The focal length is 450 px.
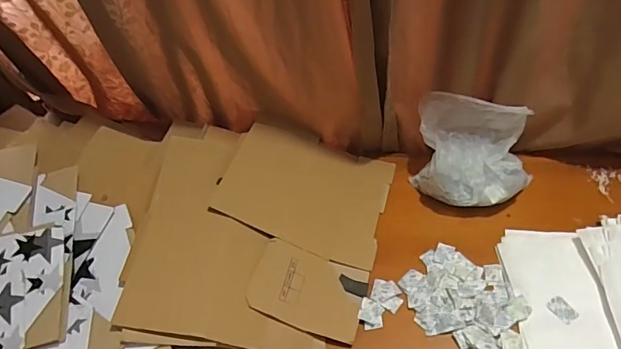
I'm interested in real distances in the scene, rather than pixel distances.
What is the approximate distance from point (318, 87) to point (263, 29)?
159 mm

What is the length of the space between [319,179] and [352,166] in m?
0.086

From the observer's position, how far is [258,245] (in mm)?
782

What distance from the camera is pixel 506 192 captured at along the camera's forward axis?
2.715 feet

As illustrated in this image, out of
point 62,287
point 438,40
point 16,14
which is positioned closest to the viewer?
point 62,287

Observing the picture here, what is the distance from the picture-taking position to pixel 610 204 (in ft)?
2.719

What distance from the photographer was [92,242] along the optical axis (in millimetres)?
777

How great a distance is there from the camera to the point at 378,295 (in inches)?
30.21

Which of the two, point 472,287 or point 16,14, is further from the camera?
point 16,14

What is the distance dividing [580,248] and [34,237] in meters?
0.904

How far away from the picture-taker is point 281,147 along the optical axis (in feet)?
3.070

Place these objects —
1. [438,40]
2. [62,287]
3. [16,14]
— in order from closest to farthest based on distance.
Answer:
[62,287] → [438,40] → [16,14]

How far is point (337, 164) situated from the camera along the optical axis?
3.103ft

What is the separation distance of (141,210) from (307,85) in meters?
0.384

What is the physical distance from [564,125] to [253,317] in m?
0.676

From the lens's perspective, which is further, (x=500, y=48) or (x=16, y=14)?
(x=16, y=14)

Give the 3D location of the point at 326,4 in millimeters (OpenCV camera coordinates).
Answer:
(26, -273, 724)

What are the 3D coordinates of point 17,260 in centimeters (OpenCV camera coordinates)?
(-46.5, 13.7, 71.7)

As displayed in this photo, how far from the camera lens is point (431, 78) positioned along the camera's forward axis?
87.0 centimetres

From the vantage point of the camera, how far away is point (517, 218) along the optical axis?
84.3 centimetres

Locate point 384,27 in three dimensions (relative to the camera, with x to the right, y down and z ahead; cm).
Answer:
(11.6, -22.9, 70.3)

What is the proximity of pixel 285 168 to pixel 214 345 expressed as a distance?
360 millimetres
